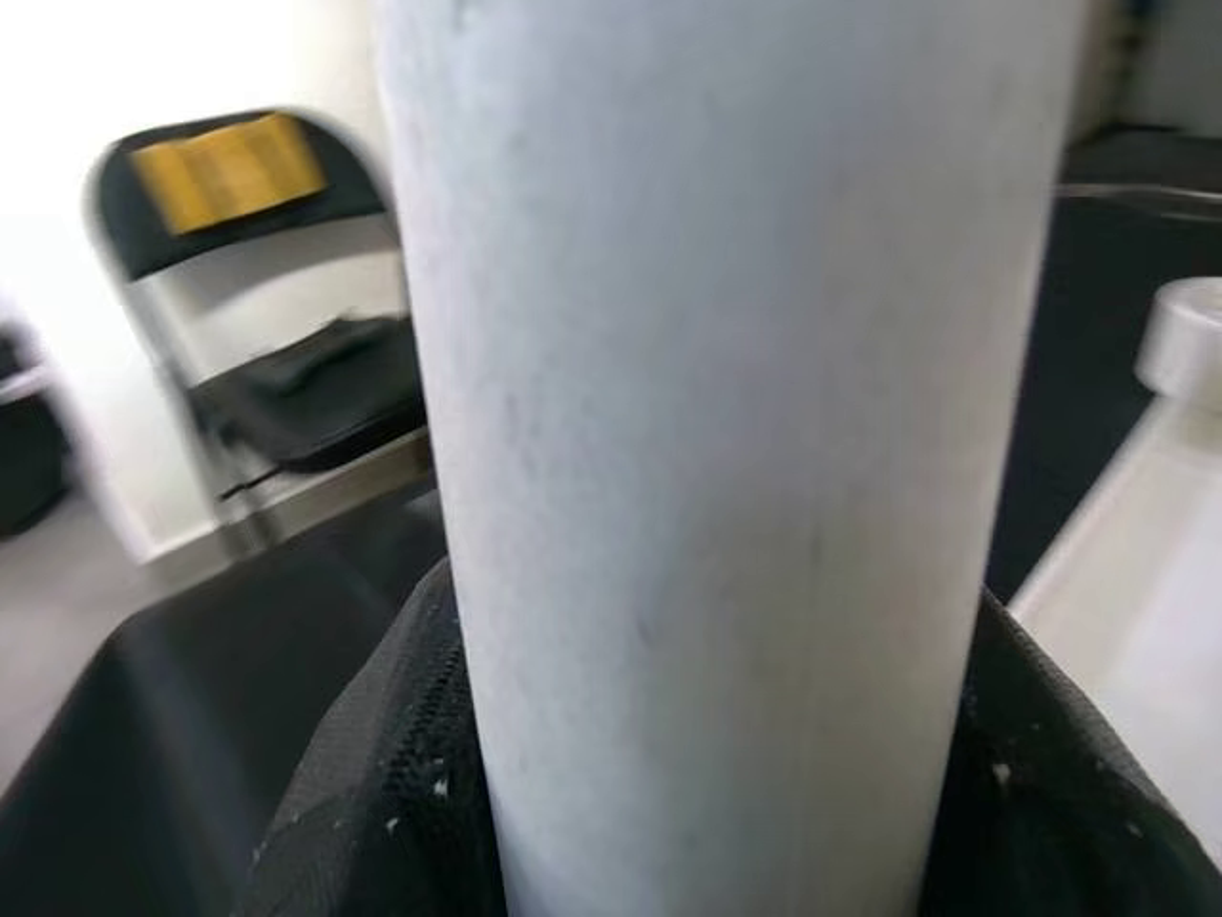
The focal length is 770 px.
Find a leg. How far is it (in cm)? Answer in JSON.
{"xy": [726, 423], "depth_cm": 5.3}
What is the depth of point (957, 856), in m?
0.061
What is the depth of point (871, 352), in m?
0.052
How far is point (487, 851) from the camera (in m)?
0.062
